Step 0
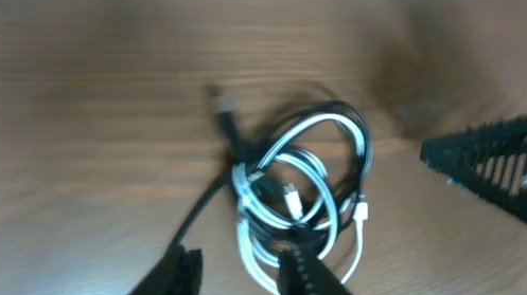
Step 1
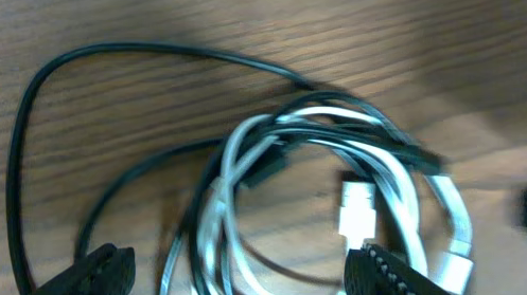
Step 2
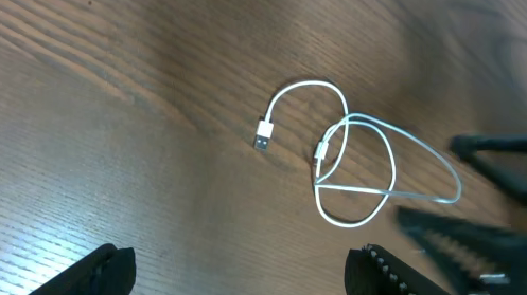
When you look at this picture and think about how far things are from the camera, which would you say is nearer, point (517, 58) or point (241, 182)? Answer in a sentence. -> Point (241, 182) is nearer the lens.
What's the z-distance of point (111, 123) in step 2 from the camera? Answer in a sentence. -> The camera is 10.9 inches from point (111, 123) in step 2.
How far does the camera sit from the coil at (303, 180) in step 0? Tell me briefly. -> Around 11.4 inches.
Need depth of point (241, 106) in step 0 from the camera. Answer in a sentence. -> It's roughly 10.7 inches from the lens.
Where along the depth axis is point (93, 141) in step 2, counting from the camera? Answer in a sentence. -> It's 10.7 inches away.
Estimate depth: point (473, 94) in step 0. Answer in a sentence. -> It's about 16.2 inches away.
